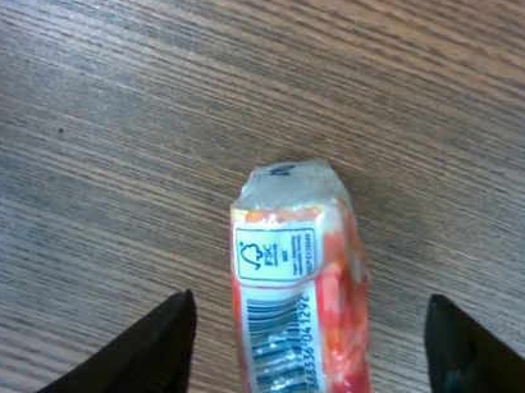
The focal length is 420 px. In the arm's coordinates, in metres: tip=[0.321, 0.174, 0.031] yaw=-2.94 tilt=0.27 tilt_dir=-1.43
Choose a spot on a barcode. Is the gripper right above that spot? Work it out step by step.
Barcode: at (273, 344)
Going straight down, the gripper lands at: (308, 314)
Offset right in the picture ≈ -0.007 m
Offset up in the picture ≈ -0.002 m
Picture right, in the arm's axes = (cos(yaw), sin(yaw)) = (cos(-2.94), sin(-2.94)) = (-0.980, -0.200)
Picture up, in the arm's axes = (-sin(yaw), cos(yaw)) = (0.200, -0.980)
Move = offset right × picture right + offset up × picture up = -0.007 × (-0.980, -0.200) + (-0.002) × (0.200, -0.980) = (0.006, 0.003) m
Goal = tip + move = (0.321, 0.174) + (0.006, 0.003) = (0.327, 0.177) m
Distance to move = √(0.006² + 0.003²) = 0.007 m
Lined up (within 0.02 m)? 0.007 < 0.02, so yes
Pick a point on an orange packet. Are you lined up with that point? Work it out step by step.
Orange packet: at (293, 251)
Going straight down, the gripper lands at: (308, 314)
Offset right in the picture ≈ -0.003 m
Offset up in the picture ≈ 0.018 m
Picture right, in the arm's axes = (cos(yaw), sin(yaw)) = (cos(-2.94), sin(-2.94)) = (-0.980, -0.200)
Picture up, in the arm's axes = (-sin(yaw), cos(yaw)) = (0.200, -0.980)
Move = offset right × picture right + offset up × picture up = -0.003 × (-0.980, -0.200) + 0.018 × (0.200, -0.980) = (0.007, -0.017) m
Goal = tip + move = (0.321, 0.174) + (0.007, -0.017) = (0.328, 0.157) m
Distance to move = √(0.007² + (-0.017)²) = 0.018 m
Lined up (within 0.02 m)? 0.018 < 0.02, so yes
